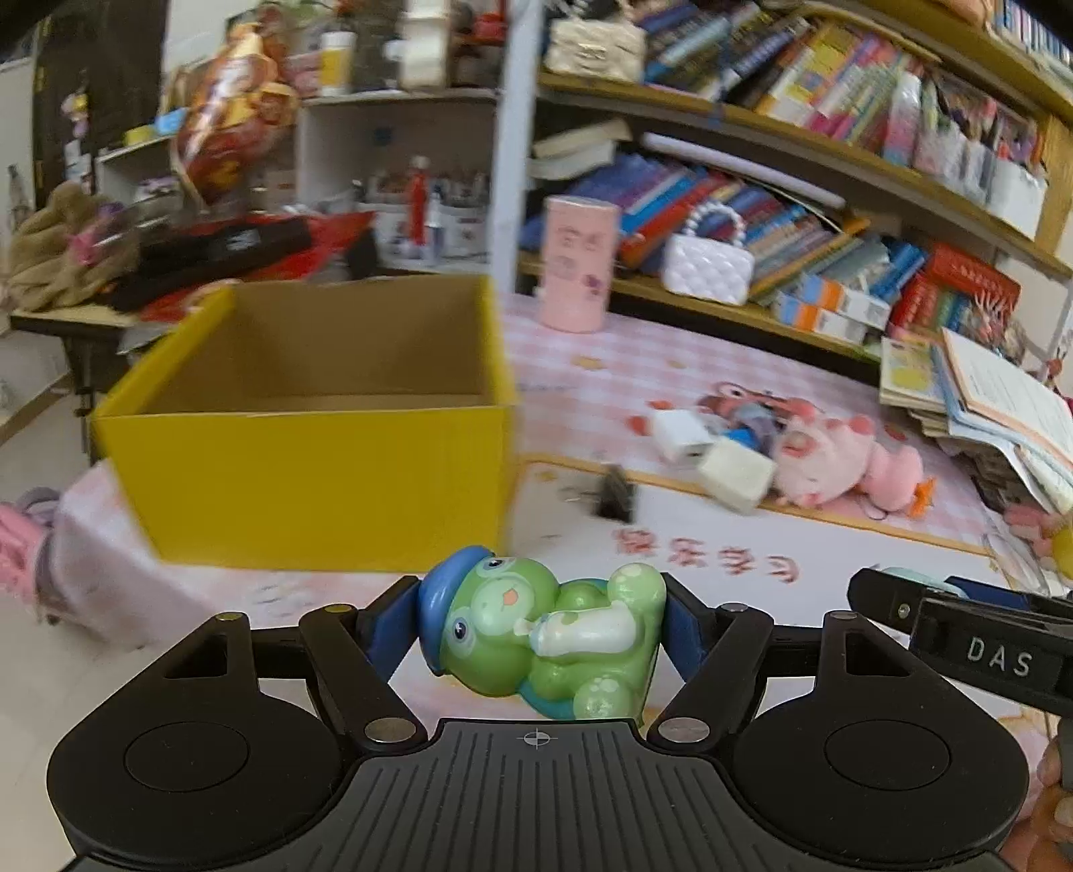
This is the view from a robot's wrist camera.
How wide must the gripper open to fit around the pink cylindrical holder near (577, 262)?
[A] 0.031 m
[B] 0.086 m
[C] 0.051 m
[B] 0.086 m
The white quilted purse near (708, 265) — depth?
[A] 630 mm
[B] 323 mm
[A] 630 mm
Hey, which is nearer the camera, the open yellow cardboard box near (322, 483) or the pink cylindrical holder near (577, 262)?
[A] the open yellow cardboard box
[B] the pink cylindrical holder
[A] the open yellow cardboard box
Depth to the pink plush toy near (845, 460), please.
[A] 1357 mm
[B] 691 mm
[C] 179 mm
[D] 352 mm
[D] 352 mm
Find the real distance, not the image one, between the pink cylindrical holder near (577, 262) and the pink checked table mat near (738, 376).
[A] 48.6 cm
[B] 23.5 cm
[B] 23.5 cm
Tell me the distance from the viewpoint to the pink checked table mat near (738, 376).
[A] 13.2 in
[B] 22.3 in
[B] 22.3 in
